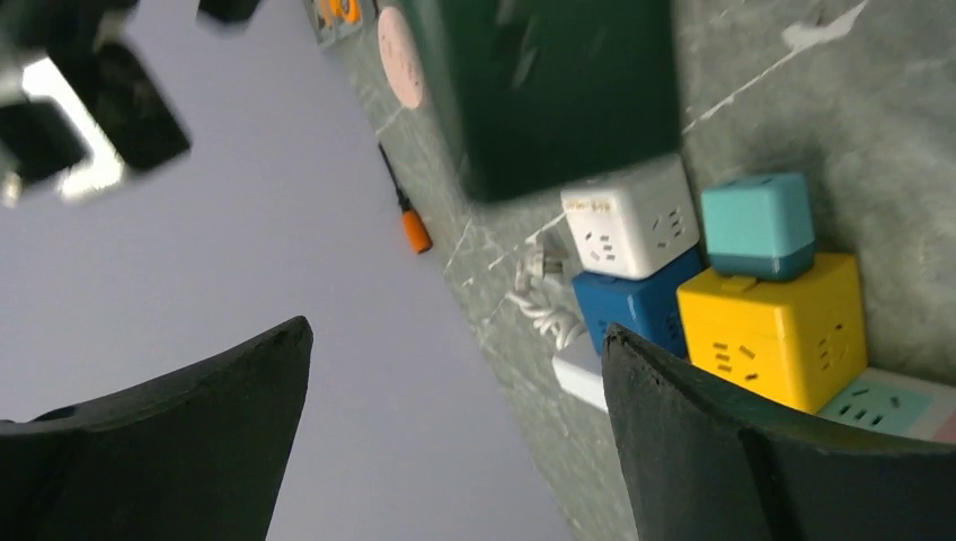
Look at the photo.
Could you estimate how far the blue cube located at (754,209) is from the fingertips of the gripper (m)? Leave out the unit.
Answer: 0.155
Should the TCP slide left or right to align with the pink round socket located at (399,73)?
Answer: left
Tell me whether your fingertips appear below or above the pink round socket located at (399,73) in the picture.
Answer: below
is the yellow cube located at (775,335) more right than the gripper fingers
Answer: yes
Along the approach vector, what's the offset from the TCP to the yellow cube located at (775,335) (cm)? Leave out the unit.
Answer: 3.3
